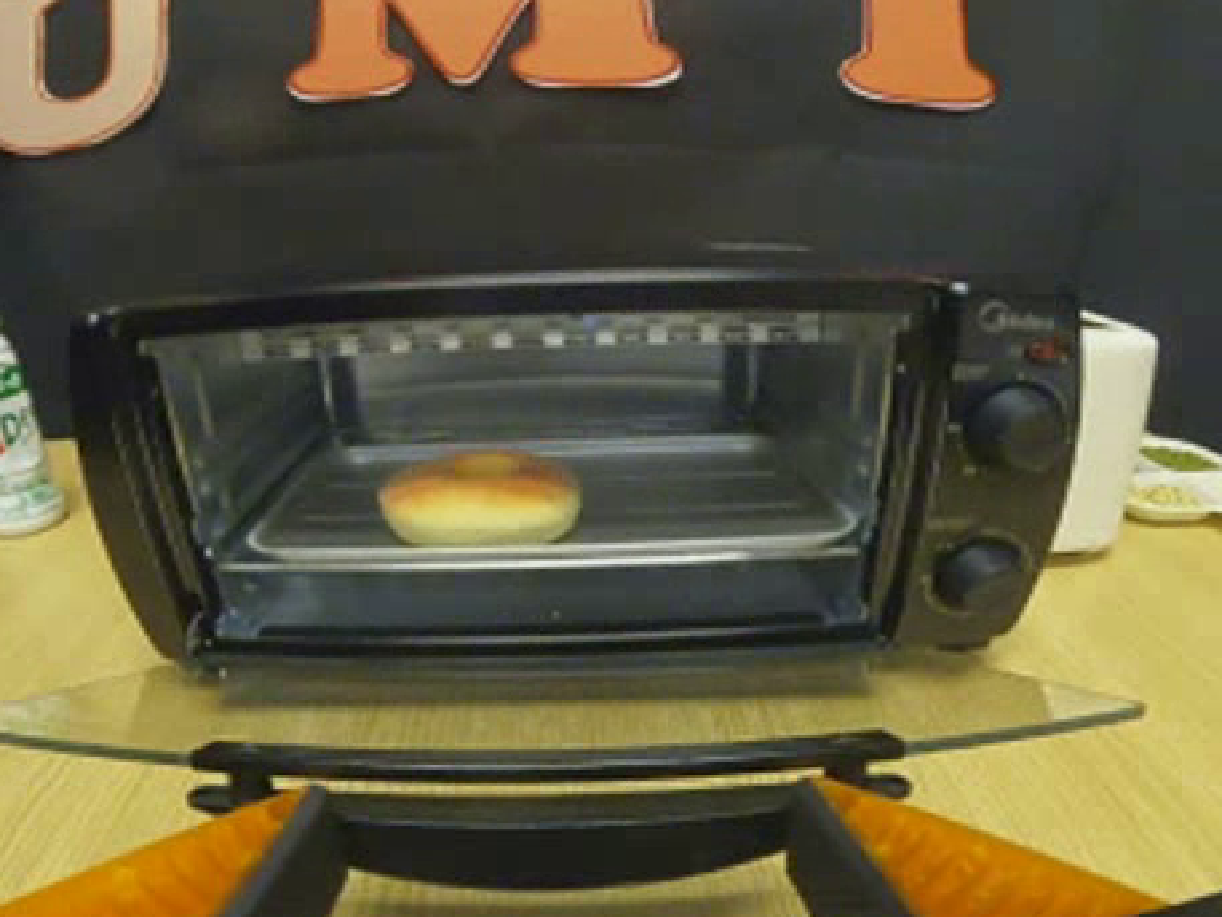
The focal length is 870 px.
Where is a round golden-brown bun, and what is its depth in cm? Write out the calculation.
Location: (477, 501)
Endpoints: (381, 505), (578, 496)
Size in the image = sqrt((578 - 381)^2 + (505 - 496)^2) = 197 px
True size: about 7.8 cm
Distance from the camera = focal length * true size / size in the image = 870 * 7.8 / 197 = 34.4 cm
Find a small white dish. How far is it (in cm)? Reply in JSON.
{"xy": [1204, 482], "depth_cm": 54.1}
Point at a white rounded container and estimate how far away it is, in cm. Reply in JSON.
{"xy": [1108, 423], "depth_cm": 40.8}
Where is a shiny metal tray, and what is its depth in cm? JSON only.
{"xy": [758, 511], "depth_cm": 36.2}
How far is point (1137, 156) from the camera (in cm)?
69.7
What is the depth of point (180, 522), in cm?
31.7
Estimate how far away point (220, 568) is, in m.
0.330
